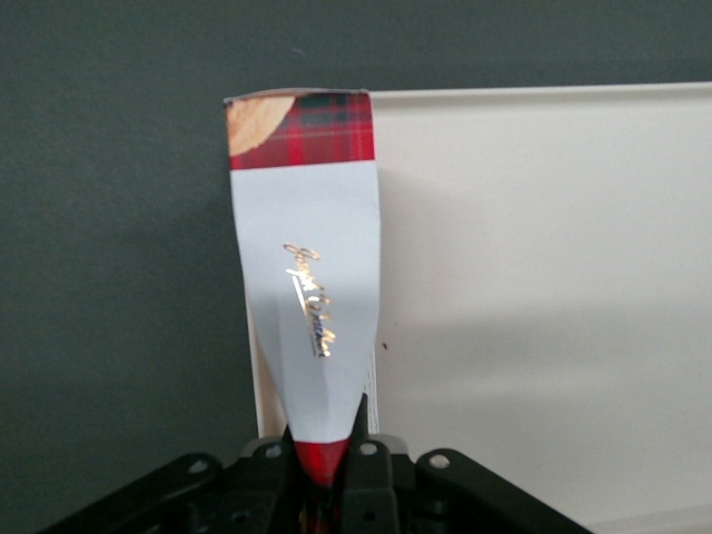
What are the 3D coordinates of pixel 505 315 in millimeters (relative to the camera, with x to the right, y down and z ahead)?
(80, 23, 237)

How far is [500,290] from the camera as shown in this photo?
0.774 feet

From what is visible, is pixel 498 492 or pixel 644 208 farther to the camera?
pixel 644 208

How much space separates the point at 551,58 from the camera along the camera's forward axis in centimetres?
23.4

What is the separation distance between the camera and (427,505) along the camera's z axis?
0.10m

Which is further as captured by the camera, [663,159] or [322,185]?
[663,159]

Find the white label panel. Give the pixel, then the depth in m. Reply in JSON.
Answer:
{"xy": [317, 323], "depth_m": 0.116}

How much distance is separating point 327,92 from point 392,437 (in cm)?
10.1

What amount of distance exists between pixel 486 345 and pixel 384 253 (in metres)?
0.08

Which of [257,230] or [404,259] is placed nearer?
[257,230]

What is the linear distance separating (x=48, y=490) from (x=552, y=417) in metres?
0.26

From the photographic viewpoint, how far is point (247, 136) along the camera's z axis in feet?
0.37

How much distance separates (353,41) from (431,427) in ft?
0.68

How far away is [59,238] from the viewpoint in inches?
7.98

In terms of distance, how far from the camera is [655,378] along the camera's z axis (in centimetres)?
25.3

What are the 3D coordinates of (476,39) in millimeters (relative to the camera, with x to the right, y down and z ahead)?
(62, -124, 228)

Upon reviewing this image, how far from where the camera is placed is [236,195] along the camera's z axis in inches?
4.55

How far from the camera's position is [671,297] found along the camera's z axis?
0.25 m
